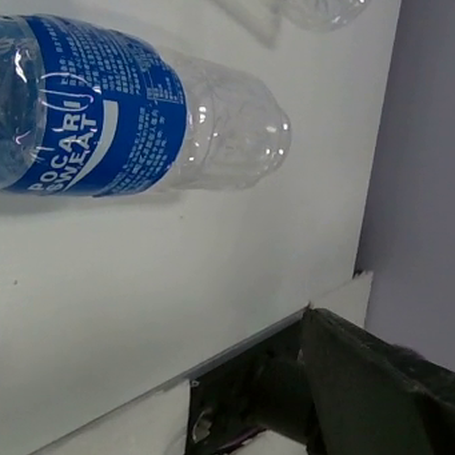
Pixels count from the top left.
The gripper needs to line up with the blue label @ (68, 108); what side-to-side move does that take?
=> 2.3 centimetres left
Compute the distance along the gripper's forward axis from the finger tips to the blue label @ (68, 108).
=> 5.3 centimetres
